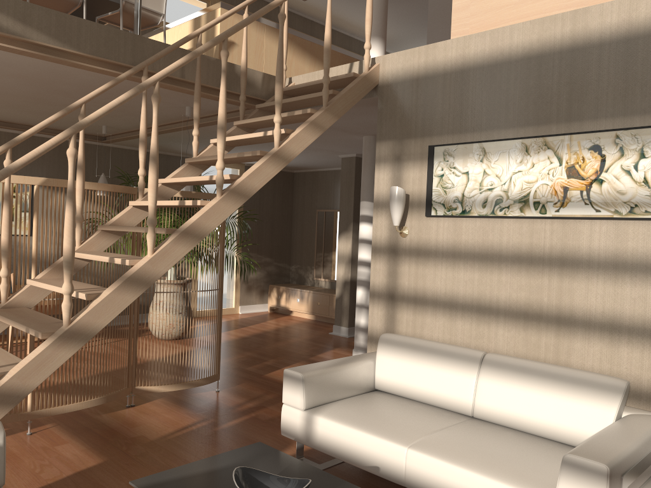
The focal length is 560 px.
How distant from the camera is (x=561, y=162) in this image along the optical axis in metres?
3.24

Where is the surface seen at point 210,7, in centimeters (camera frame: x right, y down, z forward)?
(-118, -242, 576)

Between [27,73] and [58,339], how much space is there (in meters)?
2.60

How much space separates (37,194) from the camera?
140 inches

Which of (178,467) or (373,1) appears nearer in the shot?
(178,467)

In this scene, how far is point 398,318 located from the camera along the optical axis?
4.05m

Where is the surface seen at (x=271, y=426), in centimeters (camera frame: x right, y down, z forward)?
(-38, 127, 394)

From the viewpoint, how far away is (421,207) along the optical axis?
12.9 feet

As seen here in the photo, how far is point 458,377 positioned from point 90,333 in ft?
6.42

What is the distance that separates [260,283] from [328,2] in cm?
608

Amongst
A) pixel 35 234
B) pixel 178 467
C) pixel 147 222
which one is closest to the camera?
pixel 178 467

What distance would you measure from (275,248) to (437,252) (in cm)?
593

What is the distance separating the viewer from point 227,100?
4566 millimetres

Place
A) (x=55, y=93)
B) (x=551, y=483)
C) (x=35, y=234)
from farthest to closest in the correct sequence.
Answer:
(x=55, y=93), (x=35, y=234), (x=551, y=483)

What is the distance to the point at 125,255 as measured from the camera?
3289mm

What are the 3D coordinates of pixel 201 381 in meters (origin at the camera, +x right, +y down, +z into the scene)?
(-0.99, 1.10, 4.51)

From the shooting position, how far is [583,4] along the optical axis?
11.1 feet

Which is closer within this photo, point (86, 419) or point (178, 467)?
point (178, 467)

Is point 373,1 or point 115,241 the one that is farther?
point 373,1

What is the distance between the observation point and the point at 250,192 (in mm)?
3392

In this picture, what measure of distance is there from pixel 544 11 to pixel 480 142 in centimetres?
90

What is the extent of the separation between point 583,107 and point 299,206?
22.2 feet

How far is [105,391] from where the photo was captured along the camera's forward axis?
398cm
